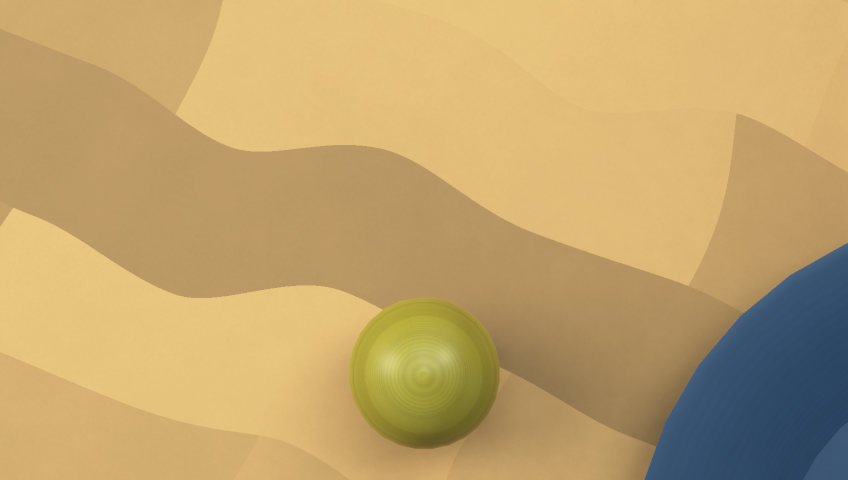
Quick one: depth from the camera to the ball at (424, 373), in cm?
About 30.9 cm
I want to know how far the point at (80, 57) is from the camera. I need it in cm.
About 35.1 cm
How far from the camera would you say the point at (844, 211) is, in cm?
About 34.6 cm
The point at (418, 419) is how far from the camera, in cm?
About 31.1 cm
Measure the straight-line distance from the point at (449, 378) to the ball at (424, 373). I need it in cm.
About 0.6 cm
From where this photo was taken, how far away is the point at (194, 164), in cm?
About 34.9 cm
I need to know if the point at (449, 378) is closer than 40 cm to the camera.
Yes
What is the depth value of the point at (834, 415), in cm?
About 33.7 cm
